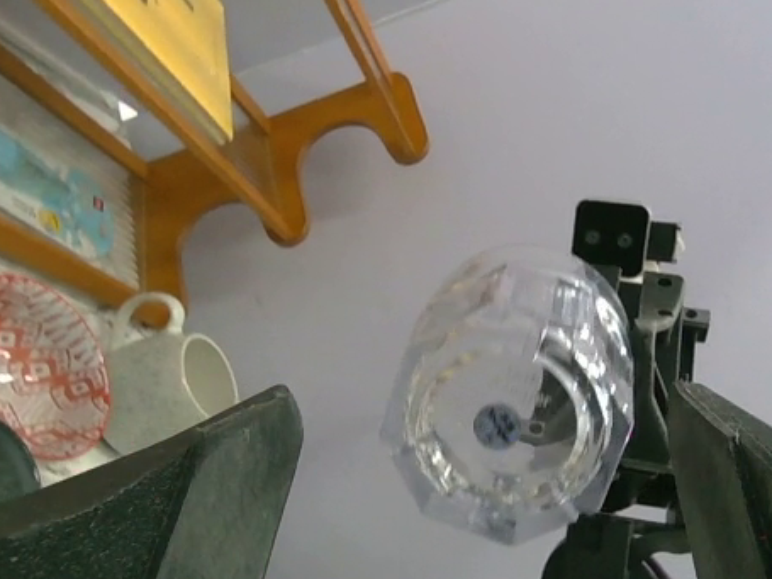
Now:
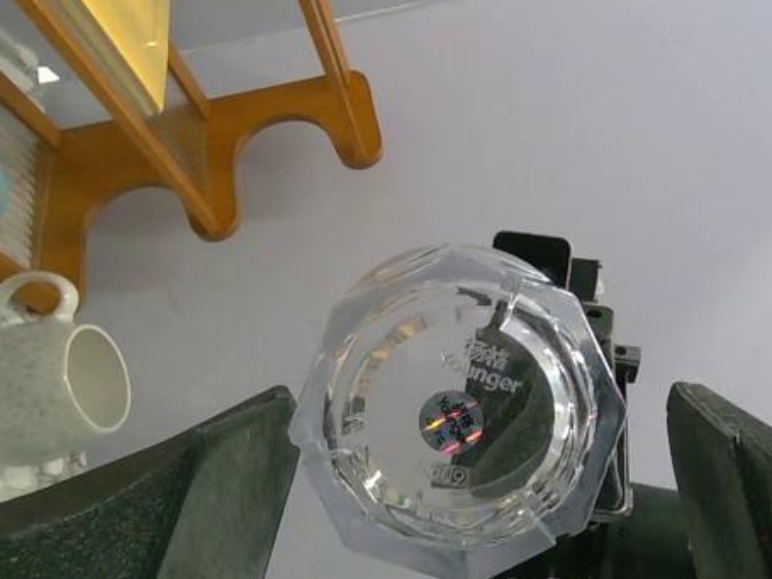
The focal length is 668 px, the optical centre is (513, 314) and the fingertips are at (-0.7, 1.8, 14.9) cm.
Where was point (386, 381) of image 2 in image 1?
[449, 396]
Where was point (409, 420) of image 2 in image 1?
[467, 424]
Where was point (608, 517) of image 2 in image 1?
[663, 467]
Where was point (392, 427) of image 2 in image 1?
[455, 429]
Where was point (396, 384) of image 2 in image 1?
[456, 398]
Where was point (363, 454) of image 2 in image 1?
[435, 448]
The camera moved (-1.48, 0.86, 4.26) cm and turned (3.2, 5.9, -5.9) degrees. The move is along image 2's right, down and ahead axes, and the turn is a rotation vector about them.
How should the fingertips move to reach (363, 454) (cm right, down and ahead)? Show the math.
In image 1: (435, 448)
Lens distortion: too large to triangulate
Depth by eye ≈ 12.9 cm
Right of the camera = (x − centre x) × depth ÷ focal length = (363 − 513) × 12.9 ÷ 668 = -2.9 cm
Down from the camera = (y − centre y) × depth ÷ focal length = (454 − 314) × 12.9 ÷ 668 = 2.7 cm
From the fingertips = (right, down, depth) − fingertips = (-2.9, 2.7, 12.9) − (-0.7, 1.8, 14.9) = (-2.2, 0.9, -2.0) cm
Would the fingertips close on that exact spot? maybe
